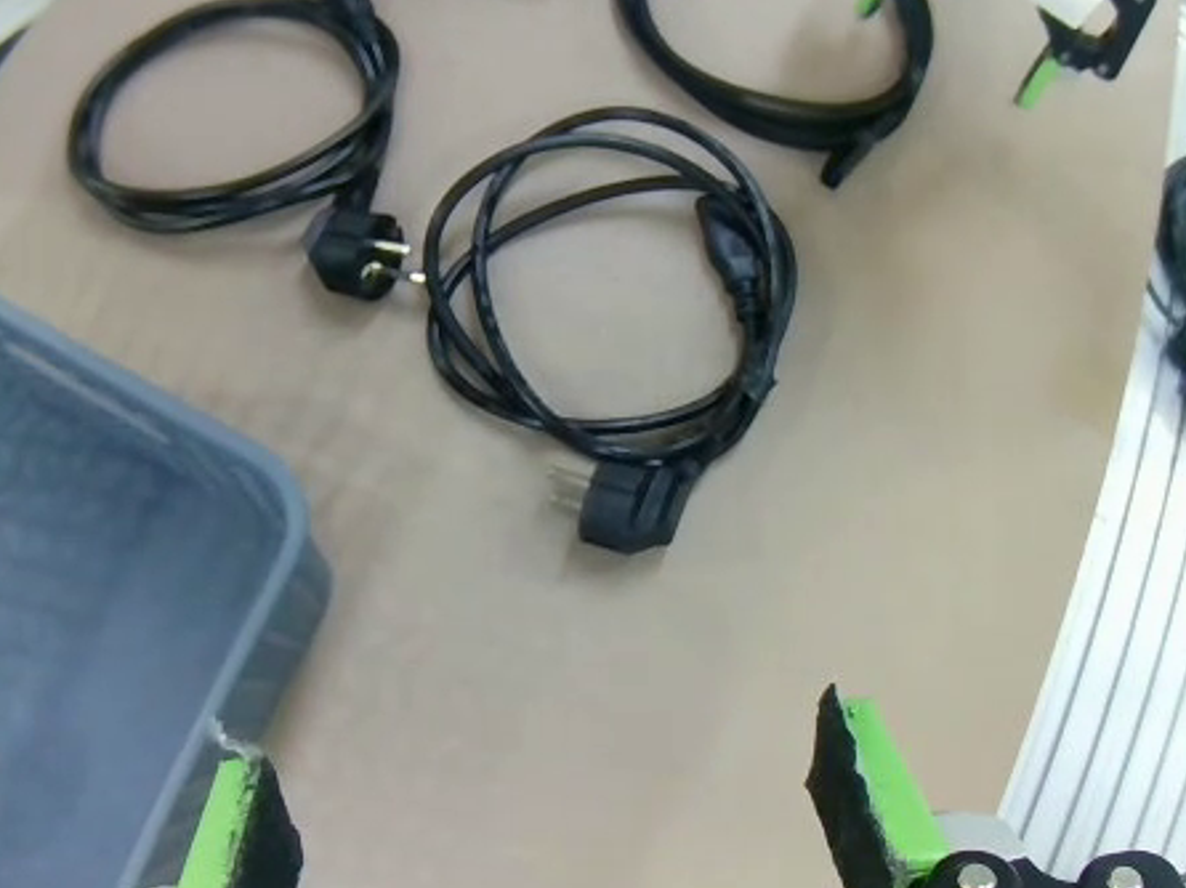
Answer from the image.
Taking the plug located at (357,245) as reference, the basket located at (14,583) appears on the left side in the photo.
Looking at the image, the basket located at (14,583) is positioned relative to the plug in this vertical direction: down.
